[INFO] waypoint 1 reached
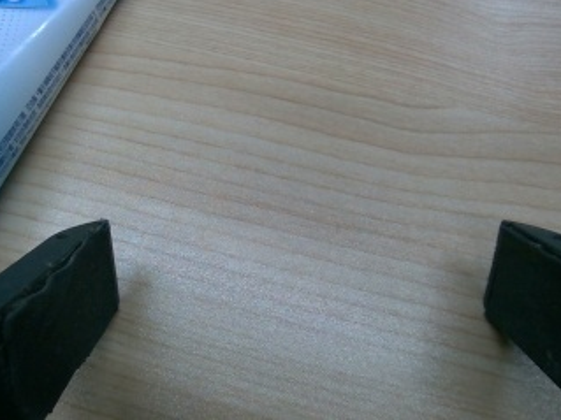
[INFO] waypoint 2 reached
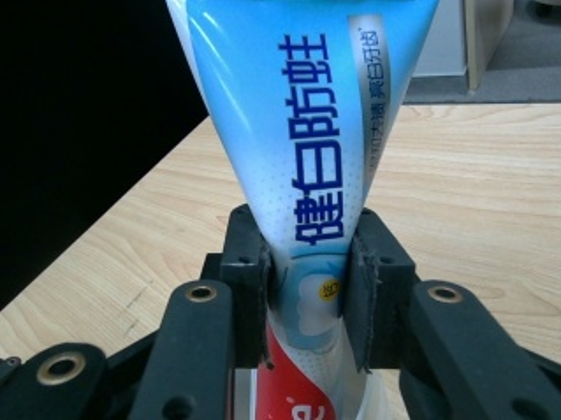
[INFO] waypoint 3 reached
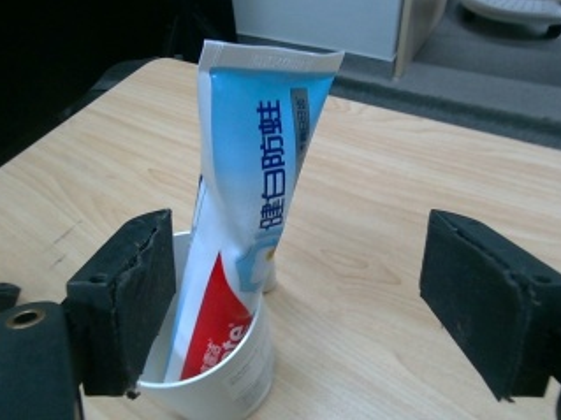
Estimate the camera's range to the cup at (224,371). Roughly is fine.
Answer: 157 mm.
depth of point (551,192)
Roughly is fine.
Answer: 310 mm.
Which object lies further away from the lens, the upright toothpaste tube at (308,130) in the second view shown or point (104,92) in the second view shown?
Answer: Point (104,92) in the second view shown.
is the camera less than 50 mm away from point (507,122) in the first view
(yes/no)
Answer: No.
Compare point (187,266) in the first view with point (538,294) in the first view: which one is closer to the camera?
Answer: Point (538,294) in the first view.
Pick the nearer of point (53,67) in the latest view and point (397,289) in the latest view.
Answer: Point (397,289) in the latest view.
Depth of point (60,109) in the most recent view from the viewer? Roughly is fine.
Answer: 1431 mm.
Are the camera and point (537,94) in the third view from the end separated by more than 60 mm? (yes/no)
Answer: Yes.
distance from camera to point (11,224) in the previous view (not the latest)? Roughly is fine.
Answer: 1032 mm.
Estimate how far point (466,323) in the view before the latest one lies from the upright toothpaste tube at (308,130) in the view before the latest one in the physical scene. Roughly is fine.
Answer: 43 mm.
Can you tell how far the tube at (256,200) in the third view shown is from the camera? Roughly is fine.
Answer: 134 mm.
